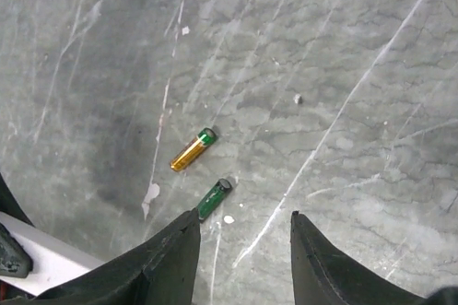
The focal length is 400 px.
Input: how far left-right is the green battery near (223, 186) relative to the hand
I need it in centimetres. No need to be exact. Reply in plain English.
Output: My estimate is 2 centimeters to the left.
Input: How distant is the gold battery near (204, 140) from the gripper fingertips (centimetres)? No need to be exact. Reply in plain English.
Output: Something like 14 centimeters.
Input: In the direction the gripper is pointing, how far off is the green battery near (223, 186) (centimetres)? No need to be exact. Reply in plain English.
Output: 8 centimeters forward.
